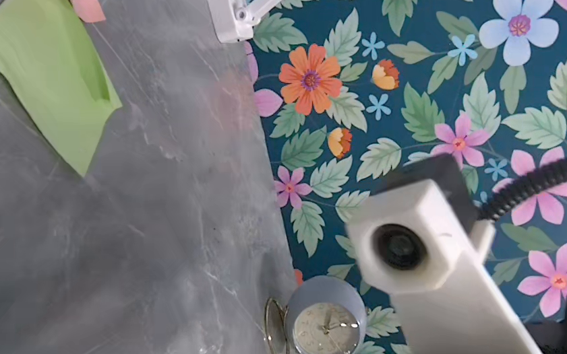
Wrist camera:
Does point <554, 118> or point <85, 22> sit farther from the camera? point <554, 118>
Point <253, 343> nearer to the lens than point <357, 88>? yes
What distance is there between point <85, 22> and point <508, 327> in cm? Number only. 26.4
What distance separates point <508, 327> from the camera in cm? Number only. 15.1
Let me know the depth of point <425, 181>. I need it in cm. Number only. 15.4
